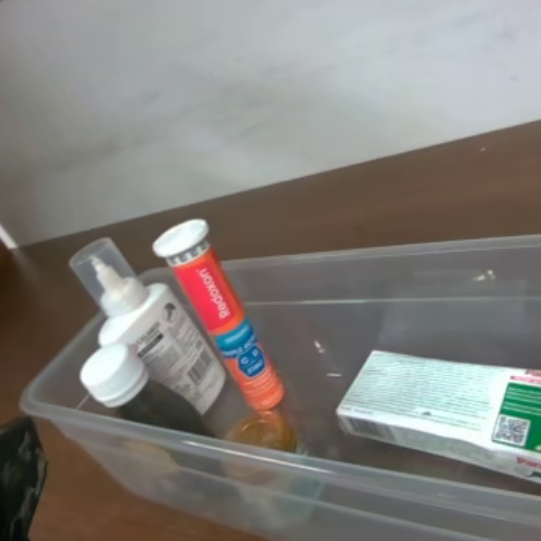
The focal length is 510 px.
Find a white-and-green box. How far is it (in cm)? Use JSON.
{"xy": [468, 409], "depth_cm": 24.7}
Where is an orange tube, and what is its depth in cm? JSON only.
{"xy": [223, 327], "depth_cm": 31.7}
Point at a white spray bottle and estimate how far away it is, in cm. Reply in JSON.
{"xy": [153, 338], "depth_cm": 33.7}
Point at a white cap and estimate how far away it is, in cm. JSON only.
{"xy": [115, 380], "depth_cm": 25.9}
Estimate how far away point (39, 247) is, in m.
0.97
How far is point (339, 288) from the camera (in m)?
0.31
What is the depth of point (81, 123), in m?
0.79
